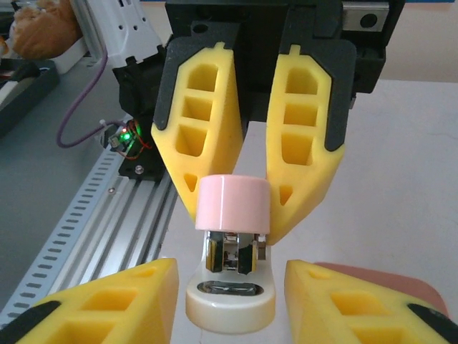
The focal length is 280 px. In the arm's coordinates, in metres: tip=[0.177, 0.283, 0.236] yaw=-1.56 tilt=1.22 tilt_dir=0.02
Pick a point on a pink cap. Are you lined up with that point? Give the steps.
Pink cap: pixel (232, 202)
Spot straight below the gripper: (231, 272)
Offset right in the picture ≈ 0.001 m
Offset up in the picture ≈ 0.007 m
Picture right, in the arm's axes = (cos(yaw), sin(yaw)) = (cos(-1.56), sin(-1.56)) = (0.011, -1.000)
Picture up, in the arm's axes = (-sin(yaw), cos(yaw)) = (1.000, 0.011)
Move = offset right * picture right + offset up * picture up = 0.001 * (0.011, -1.000) + 0.007 * (1.000, 0.011) = (0.007, -0.001) m
Target = tip + move = (0.177, 0.283) + (0.007, -0.001) = (0.184, 0.282) m
Distance to move = sqrt(0.007^2 + (-0.001)^2) = 0.007 m
Lined up (within 0.02 m)? 0.007 < 0.02, so yes
